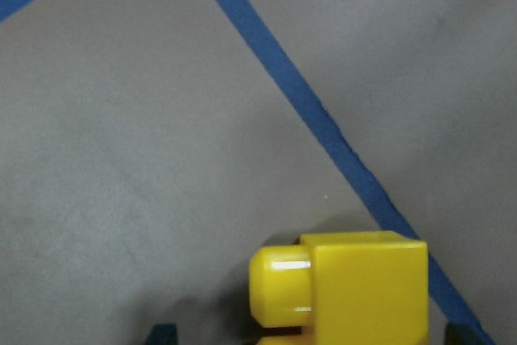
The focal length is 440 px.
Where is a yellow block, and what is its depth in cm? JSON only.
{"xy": [354, 288], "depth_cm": 14.0}
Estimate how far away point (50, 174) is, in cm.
15.6
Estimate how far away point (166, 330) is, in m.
0.14
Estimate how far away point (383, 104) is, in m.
0.17
